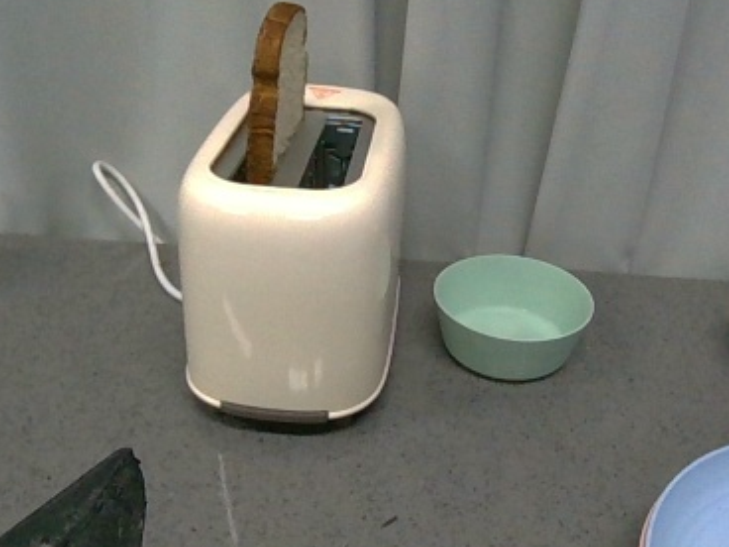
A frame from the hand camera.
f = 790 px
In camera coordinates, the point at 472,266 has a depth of six hundred thirty-eight millimetres.
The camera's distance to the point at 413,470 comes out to four hundred eighty-four millimetres.
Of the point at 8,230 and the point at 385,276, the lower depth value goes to the point at 385,276.
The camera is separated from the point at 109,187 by seven hundred twenty-seven millimetres.
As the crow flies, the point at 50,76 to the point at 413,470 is four hundred fifty-four millimetres.
